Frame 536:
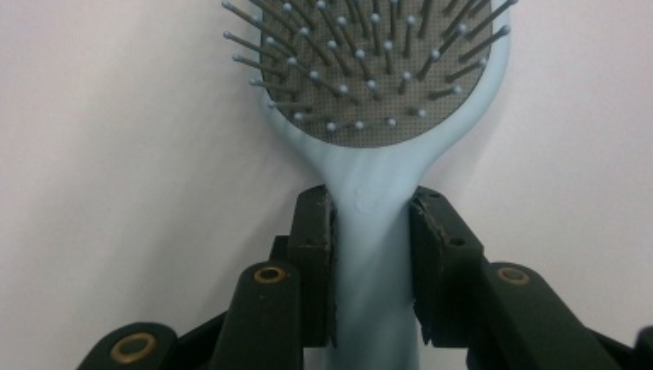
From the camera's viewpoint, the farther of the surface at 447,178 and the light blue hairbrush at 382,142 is the surface at 447,178.
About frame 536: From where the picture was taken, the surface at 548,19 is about 121 mm away.
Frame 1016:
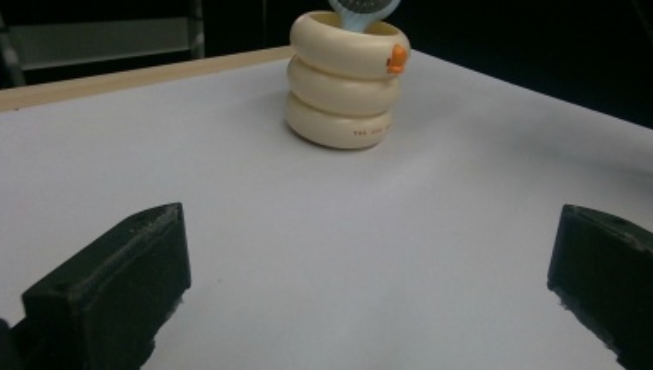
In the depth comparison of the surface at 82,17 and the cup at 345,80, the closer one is the cup at 345,80.
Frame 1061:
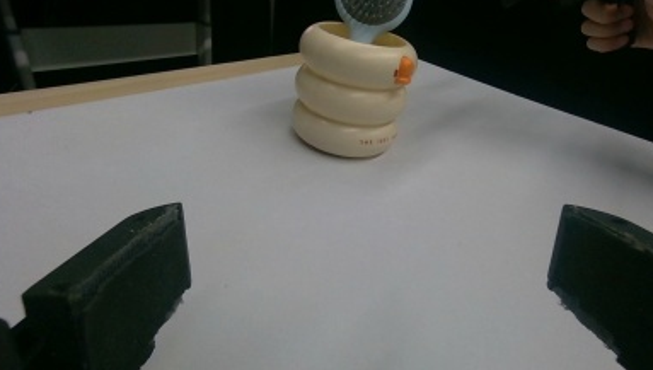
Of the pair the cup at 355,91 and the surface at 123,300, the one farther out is the cup at 355,91.
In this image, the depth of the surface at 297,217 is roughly 258 mm.
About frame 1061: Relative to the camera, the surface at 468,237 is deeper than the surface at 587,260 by 191 mm.
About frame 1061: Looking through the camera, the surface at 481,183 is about 347 mm away.
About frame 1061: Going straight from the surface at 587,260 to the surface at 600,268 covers 4 mm.
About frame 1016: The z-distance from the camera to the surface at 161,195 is 247 mm.
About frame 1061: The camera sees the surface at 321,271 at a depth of 219 mm.
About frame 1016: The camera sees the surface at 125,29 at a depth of 1587 mm.
